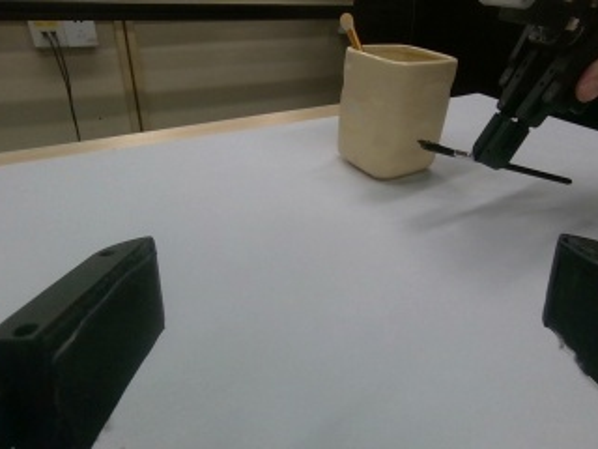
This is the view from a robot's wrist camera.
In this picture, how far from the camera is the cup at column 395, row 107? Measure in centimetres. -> 34.8 centimetres.
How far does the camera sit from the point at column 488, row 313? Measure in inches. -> 9.7 inches.
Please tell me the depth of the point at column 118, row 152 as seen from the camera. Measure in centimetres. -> 41.8 centimetres.
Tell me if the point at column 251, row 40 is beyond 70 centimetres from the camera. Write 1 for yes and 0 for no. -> 1
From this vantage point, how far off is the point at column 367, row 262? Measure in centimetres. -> 28.3 centimetres.
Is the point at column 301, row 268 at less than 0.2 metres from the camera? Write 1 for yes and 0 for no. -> 0
